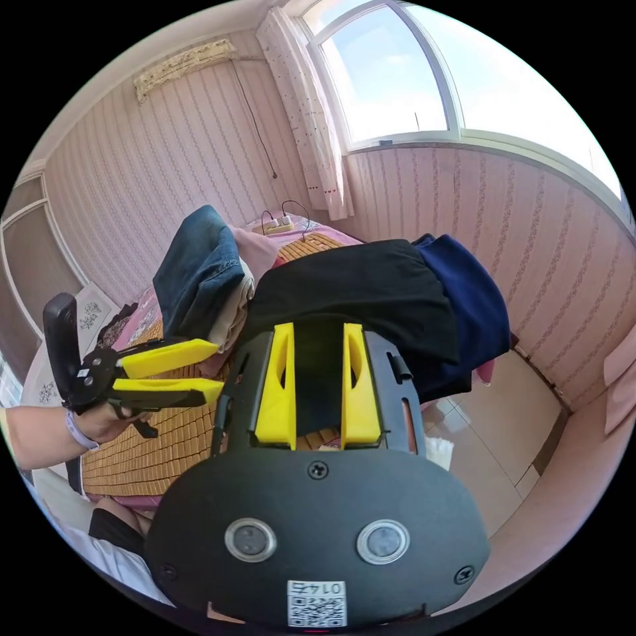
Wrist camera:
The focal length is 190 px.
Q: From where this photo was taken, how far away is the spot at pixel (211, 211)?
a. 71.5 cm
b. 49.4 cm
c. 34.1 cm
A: c. 34.1 cm
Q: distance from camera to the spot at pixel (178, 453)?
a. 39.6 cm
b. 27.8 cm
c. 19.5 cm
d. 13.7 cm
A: b. 27.8 cm
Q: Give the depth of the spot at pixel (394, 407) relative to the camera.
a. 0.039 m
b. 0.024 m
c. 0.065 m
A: c. 0.065 m
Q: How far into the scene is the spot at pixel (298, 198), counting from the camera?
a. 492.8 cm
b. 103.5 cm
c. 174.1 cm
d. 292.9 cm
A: c. 174.1 cm
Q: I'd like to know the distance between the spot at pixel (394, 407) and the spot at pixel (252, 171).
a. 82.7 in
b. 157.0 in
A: a. 82.7 in
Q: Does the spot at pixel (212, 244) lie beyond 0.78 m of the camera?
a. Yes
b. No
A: b. No
